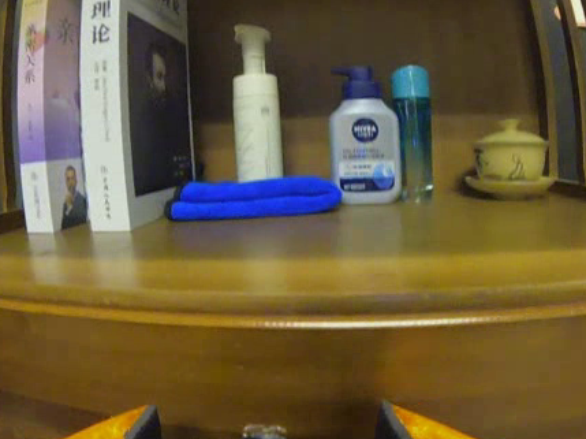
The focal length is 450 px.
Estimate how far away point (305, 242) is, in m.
0.25
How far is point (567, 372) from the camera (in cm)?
14.7
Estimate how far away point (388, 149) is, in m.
0.37
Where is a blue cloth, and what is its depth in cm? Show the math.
Pixel: (280, 196)
Edges: (172, 203), (341, 193)
Size in the image = √((341 - 172)² + (203 - 193)²) = 169 px
Real size ≈ 13.2 cm
Distance from the camera = focal length × real size / size in the image = 450 × 13.2 / 169 = 35.1 cm
